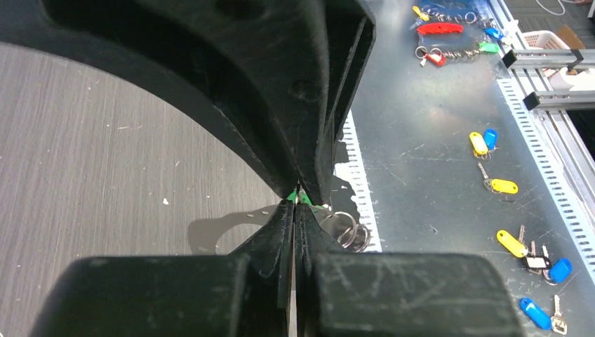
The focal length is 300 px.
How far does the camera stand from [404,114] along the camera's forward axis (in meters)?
0.573

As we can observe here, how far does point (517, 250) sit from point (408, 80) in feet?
1.185

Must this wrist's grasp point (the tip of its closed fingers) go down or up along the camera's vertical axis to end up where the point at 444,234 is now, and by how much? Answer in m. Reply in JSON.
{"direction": "down", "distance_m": 0.084}

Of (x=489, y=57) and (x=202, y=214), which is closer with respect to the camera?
(x=202, y=214)

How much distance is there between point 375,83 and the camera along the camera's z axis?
0.599 meters

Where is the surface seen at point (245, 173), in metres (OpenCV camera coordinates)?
(-0.084, 0.004, 0.491)

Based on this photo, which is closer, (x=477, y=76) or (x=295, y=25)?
(x=295, y=25)

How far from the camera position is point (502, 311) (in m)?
0.031

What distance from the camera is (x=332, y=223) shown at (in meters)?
0.470

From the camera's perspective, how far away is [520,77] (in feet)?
2.135

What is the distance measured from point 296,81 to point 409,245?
0.453 metres

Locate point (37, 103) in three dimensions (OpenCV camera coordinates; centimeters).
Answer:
(-43.5, -11.2, 50.2)

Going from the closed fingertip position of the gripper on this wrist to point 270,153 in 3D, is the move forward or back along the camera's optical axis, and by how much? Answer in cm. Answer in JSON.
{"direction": "back", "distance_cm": 3.4}

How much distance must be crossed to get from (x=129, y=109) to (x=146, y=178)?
0.136m

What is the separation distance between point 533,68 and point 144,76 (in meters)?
0.837

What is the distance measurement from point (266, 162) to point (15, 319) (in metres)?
0.467

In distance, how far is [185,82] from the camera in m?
0.077

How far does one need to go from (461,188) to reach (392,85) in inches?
9.28

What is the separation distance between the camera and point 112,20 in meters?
0.056

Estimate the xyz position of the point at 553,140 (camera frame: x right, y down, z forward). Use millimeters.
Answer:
(504, -60, 590)

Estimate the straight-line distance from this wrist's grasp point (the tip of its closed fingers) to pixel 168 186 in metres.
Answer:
0.374

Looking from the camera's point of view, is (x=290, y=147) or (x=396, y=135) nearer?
(x=290, y=147)

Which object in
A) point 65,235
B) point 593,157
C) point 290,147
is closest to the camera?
point 290,147

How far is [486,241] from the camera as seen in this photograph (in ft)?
1.587

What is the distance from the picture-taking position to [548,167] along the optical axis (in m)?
0.560

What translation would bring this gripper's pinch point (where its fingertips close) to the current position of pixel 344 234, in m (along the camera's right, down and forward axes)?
(0.075, 0.081, 0.315)

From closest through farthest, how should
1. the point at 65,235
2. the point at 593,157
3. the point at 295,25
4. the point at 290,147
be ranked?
the point at 295,25
the point at 290,147
the point at 65,235
the point at 593,157
